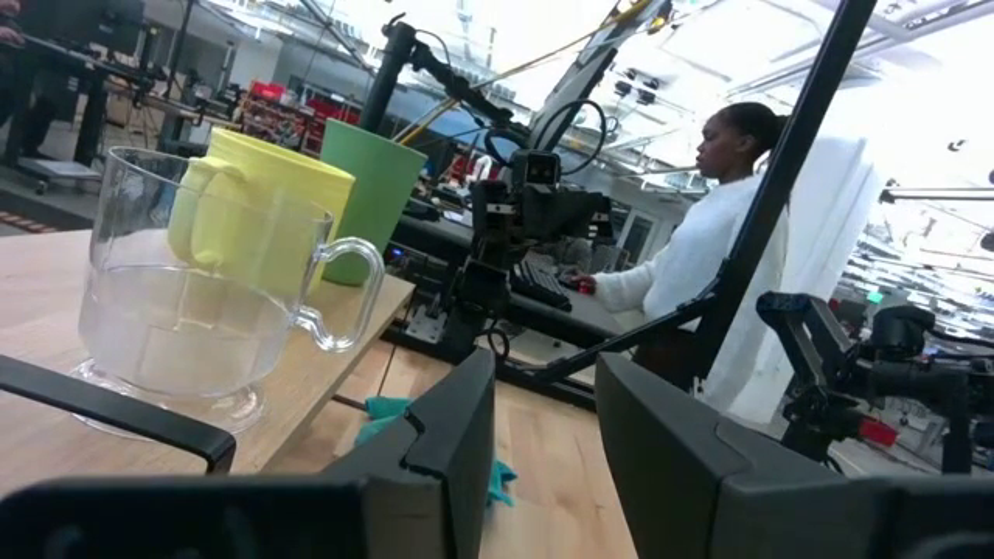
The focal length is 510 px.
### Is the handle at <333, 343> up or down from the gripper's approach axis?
Down.

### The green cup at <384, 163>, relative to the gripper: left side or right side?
Left.

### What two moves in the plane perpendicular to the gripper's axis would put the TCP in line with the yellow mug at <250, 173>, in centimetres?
14.4 centimetres left; 2.0 centimetres up.

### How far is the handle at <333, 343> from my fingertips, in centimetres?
12.3 centimetres.

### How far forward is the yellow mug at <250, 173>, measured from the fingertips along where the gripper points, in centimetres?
17.4 centimetres.

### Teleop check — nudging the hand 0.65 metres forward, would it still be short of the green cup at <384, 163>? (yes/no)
No.

